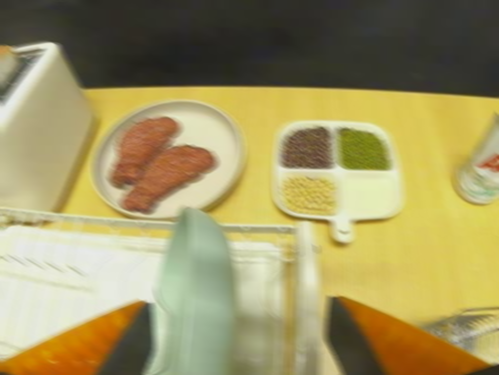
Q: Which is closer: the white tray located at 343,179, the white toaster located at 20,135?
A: The white toaster
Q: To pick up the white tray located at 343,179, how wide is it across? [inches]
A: 6.2 inches
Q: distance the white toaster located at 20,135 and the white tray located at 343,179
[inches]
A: 15.0 inches
